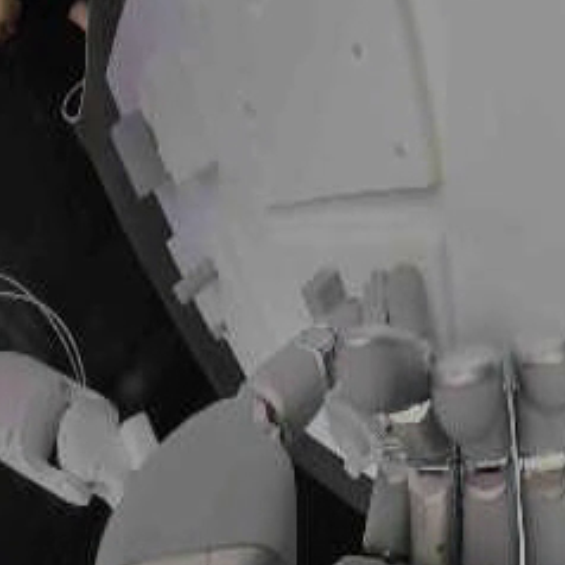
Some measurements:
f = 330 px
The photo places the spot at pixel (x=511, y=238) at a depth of 9.0 centimeters.
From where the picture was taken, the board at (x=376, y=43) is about 9.4 centimeters away.
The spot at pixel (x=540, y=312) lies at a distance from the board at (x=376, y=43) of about 9.3 centimeters.
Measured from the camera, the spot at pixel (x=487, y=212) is 9.4 centimeters away.
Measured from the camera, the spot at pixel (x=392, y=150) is 10.6 centimeters away.
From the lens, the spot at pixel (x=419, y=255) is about 11.6 centimeters away.
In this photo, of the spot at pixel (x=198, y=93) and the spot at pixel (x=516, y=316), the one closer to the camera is the spot at pixel (x=516, y=316).
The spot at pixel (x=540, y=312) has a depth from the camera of 8.9 centimeters.
